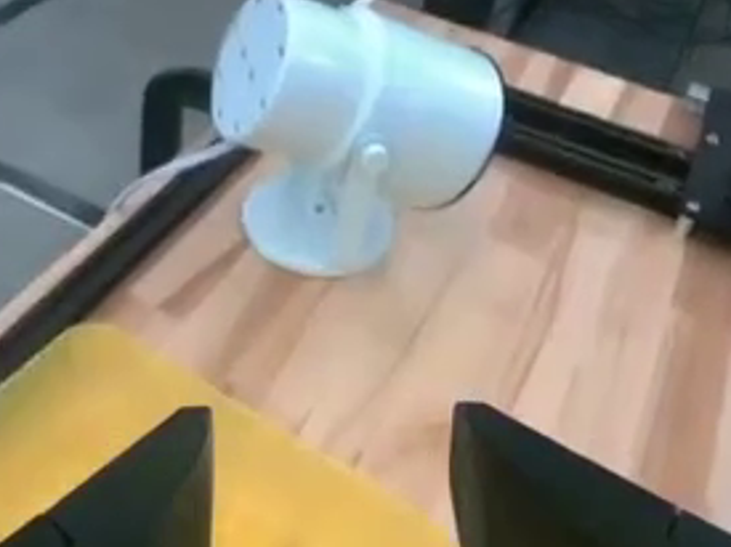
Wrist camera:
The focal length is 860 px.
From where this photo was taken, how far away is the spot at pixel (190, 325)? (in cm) It's 52.9 centimetres away.
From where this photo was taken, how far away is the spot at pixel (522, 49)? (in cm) It's 87.1 centimetres away.
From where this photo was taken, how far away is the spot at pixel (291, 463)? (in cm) It's 40.8 centimetres away.
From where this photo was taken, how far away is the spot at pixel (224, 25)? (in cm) It's 267.5 centimetres away.
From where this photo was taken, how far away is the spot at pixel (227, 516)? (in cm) It's 43.6 centimetres away.
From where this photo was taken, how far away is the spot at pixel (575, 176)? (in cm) It's 71.1 centimetres away.
